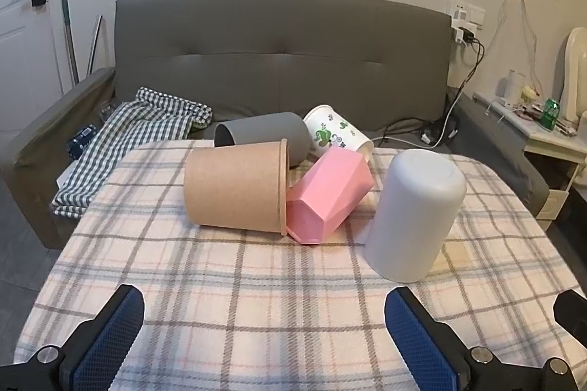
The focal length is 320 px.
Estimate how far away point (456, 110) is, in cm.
89.7
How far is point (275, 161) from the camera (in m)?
0.258
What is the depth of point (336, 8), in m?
0.831
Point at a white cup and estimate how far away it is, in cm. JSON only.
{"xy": [330, 131], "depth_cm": 37.7}
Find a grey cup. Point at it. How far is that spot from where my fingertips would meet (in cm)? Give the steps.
Where the fingertips would meet: pixel (263, 284), depth: about 13.1 cm
Grey cup: pixel (279, 126), depth: about 35.9 cm
Ahead = object depth - fingertip depth = 35.9 - 13.1 = 22.8 cm
Right of the fingertips: about 1.8 cm
Down from the fingertips: about -12.1 cm
Distance = sqrt(ahead^2 + right^2 + down^2) = sqrt(22.8^2 + 1.8^2 + (-12.1)^2) = 25.9 cm
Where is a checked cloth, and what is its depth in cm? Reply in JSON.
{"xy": [265, 358], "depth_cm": 20.2}
